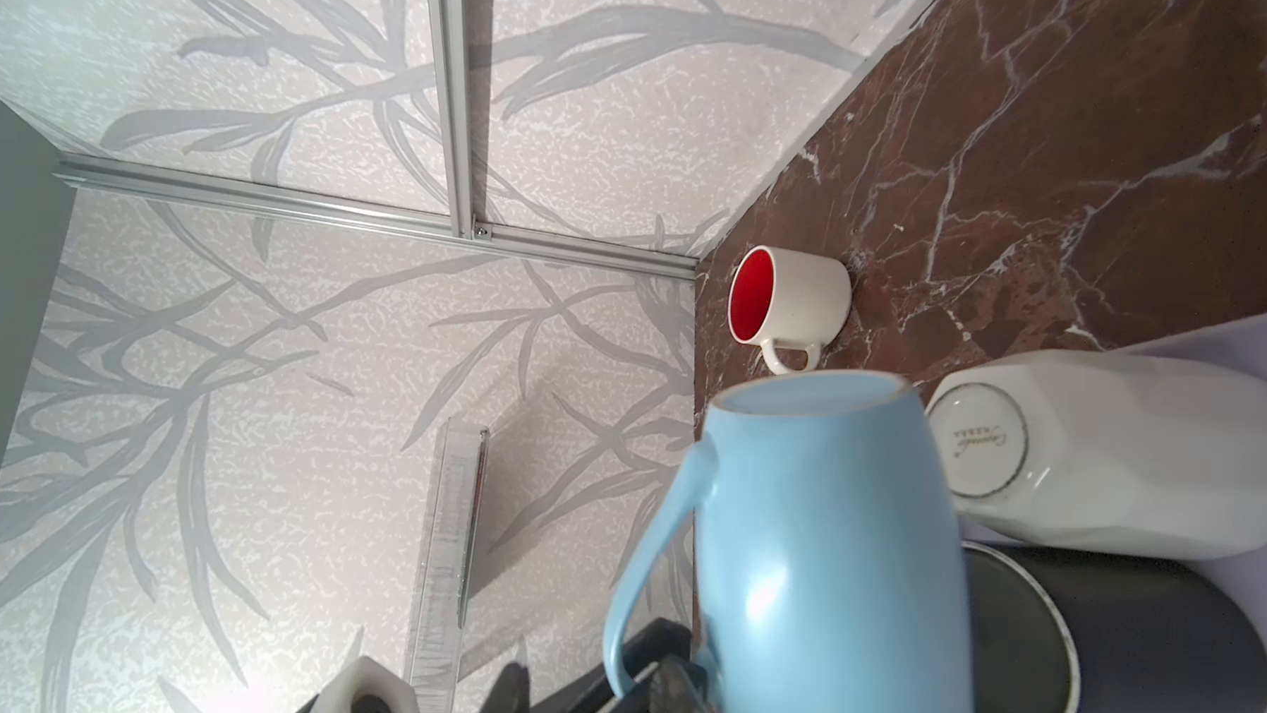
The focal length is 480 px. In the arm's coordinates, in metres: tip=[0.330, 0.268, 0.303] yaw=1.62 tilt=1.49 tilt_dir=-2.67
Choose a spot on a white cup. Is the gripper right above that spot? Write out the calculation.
White cup: pixel (1098, 454)
Going straight down, the gripper lands: right of the picture
Offset right in the picture ≈ 0.003 m
Offset up in the picture ≈ 0.072 m
Picture right, in the arm's axes = (cos(yaw), sin(yaw)) = (cos(1.62), sin(1.62)) = (-0.049, 0.999)
Picture up, in the arm's axes = (-sin(yaw), cos(yaw)) = (-0.999, -0.049)
Move = offset right × picture right + offset up × picture up = 0.003 × (-0.049, 0.999) + 0.072 × (-0.999, -0.049) = (-0.072, -0.001) m
Target = tip + move = (0.330, 0.268) + (-0.072, -0.001) = (0.258, 0.267) m
Length of the move = √((-0.072)² + (-0.001)²) = 0.072 m
Lined up (within 0.02 m)? 0.072 ≥ 0.02, so no
